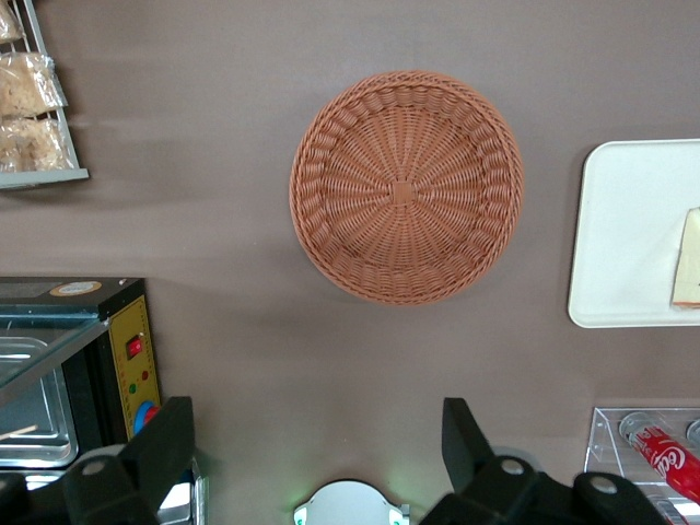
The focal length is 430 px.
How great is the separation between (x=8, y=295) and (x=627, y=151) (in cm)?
84.2

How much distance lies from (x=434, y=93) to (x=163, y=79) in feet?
1.161

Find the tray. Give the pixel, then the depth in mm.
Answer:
(623,235), 597 mm

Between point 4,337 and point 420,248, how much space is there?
535 mm

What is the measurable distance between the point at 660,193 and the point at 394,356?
43.8cm

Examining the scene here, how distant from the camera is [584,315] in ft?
2.066

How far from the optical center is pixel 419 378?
26.28 inches

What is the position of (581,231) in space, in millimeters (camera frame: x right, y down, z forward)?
(322, -52, 595)

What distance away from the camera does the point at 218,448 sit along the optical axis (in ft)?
2.334

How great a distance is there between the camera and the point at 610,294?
0.621 metres

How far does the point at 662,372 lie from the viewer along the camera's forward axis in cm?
65.4

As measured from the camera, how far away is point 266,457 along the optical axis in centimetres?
71.4

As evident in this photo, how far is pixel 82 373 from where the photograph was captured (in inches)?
20.68

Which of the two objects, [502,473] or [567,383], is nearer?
[502,473]

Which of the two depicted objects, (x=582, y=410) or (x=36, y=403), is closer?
(x=36, y=403)

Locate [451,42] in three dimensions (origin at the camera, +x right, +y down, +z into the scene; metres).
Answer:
(0.125, -0.288, 0.536)

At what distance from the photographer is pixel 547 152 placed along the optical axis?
0.570 metres

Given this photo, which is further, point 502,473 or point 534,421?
point 534,421
